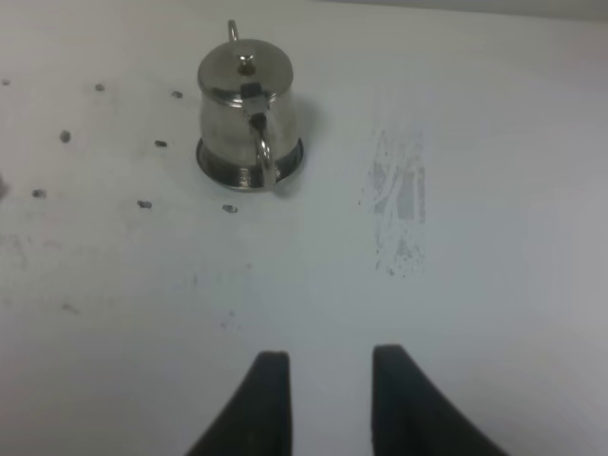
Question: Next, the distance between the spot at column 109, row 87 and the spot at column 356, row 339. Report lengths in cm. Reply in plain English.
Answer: The spot at column 109, row 87 and the spot at column 356, row 339 are 35 centimeters apart.

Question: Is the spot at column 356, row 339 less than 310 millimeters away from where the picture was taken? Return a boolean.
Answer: false

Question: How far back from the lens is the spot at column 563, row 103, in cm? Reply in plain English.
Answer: The distance between the lens and the spot at column 563, row 103 is 57 centimeters.

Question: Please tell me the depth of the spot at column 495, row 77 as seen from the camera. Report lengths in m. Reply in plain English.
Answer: From the lens, the spot at column 495, row 77 is about 0.60 meters away.

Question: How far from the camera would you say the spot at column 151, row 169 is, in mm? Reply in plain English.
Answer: The depth of the spot at column 151, row 169 is 502 millimeters.

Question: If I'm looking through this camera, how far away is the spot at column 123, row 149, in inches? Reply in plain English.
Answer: The range from the camera to the spot at column 123, row 149 is 20 inches.

